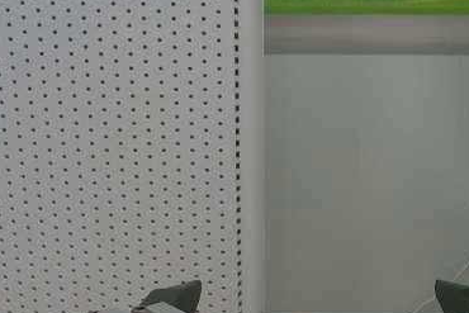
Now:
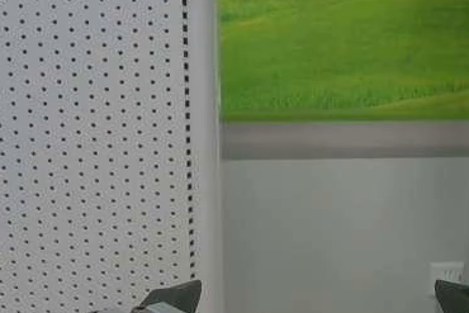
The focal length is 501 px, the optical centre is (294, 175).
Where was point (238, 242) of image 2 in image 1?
[277, 142]
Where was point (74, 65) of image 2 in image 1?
out of view
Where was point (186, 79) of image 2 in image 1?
out of view
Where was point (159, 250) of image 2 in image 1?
[204, 53]
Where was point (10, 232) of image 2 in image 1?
[55, 30]
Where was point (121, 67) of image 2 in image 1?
out of view
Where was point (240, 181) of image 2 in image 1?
[279, 77]
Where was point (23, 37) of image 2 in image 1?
out of view
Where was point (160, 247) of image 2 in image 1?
[205, 50]
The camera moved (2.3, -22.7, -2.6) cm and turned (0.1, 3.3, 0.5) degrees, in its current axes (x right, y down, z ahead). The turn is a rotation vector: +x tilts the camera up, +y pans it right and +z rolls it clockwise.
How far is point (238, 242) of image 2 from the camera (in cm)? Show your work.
In image 1: (277, 142)
Lens distortion: small
Corrected for the turn = (277, 142) rotated by (-0.1, -3.3, -0.5) degrees = (248, 143)
Shift in y = 143 − 242 = -99 px
Pixels from centre = 143 − 175 = -32 px
Depth = (focal length × move down − pixels from centre × move ahead) / shift = (501 × (-22.7) − (-32) × (-2.6)) / (-99) = (-11372.7 − 83.2) / (-99) = -11455.9 / (-99) = 115.7 cm
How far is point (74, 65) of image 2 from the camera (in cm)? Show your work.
In image 1: out of view, so can't triangulate
Depth ≈ 54.2 cm
